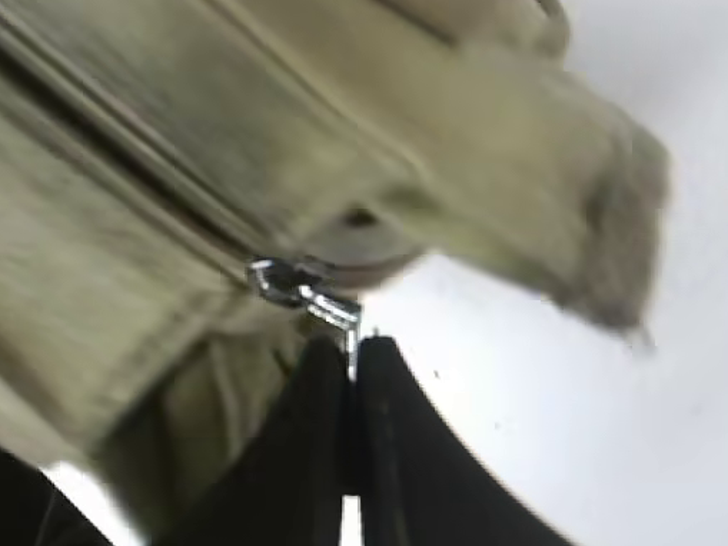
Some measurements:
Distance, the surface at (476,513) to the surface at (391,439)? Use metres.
0.018m

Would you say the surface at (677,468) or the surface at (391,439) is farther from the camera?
The surface at (677,468)

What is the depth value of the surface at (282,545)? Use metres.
0.066m

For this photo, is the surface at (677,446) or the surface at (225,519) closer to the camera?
The surface at (225,519)

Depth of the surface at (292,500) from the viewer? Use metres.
0.074m

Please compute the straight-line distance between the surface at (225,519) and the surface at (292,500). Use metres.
0.007m

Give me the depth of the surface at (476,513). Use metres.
0.072m

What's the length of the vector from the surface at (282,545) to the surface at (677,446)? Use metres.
0.250m

